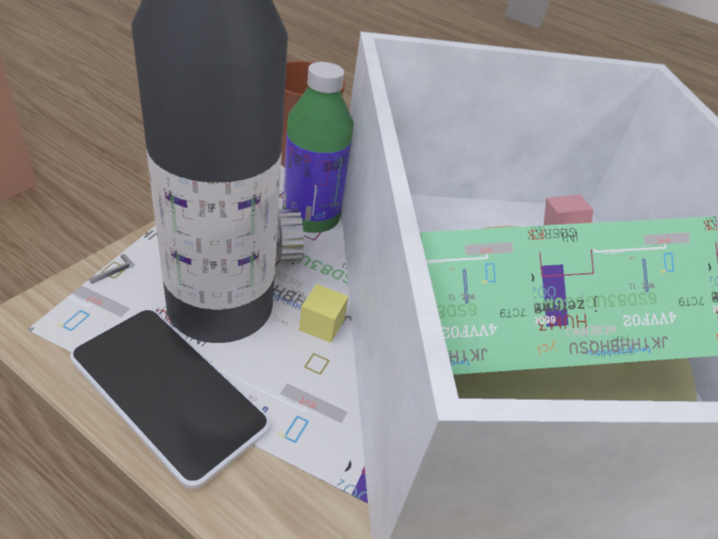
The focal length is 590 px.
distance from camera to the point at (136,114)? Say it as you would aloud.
Two hundred eighteen centimetres.

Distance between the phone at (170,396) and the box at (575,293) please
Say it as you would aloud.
Twenty-eight centimetres.

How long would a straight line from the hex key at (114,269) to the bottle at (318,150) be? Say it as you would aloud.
Twenty centimetres.

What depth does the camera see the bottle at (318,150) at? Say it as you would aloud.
Fifty-two centimetres.

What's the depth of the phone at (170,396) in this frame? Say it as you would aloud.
Forty-two centimetres.

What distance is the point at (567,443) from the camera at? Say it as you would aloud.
Twenty-seven centimetres.

